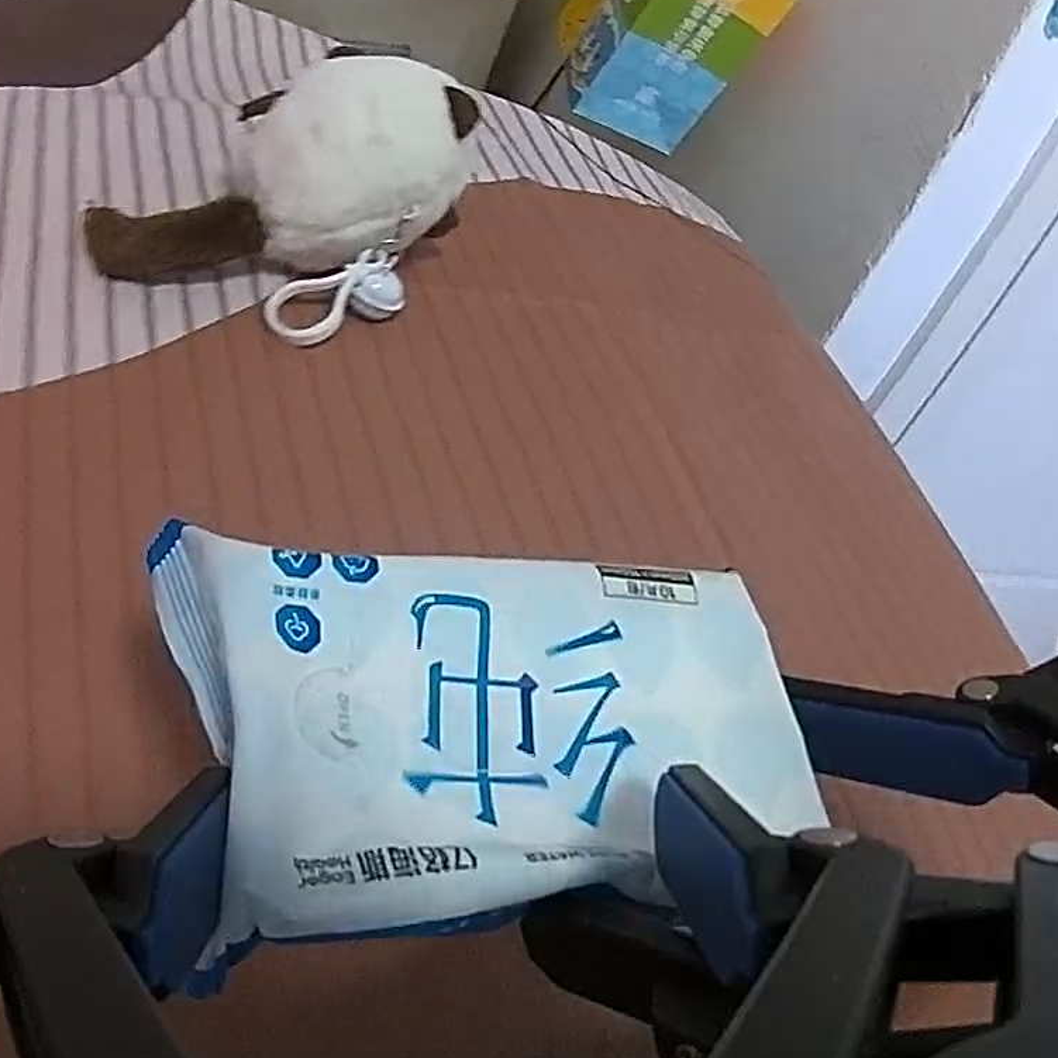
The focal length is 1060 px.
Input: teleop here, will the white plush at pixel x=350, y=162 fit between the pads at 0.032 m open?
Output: Nope
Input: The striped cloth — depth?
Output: 0.297 m
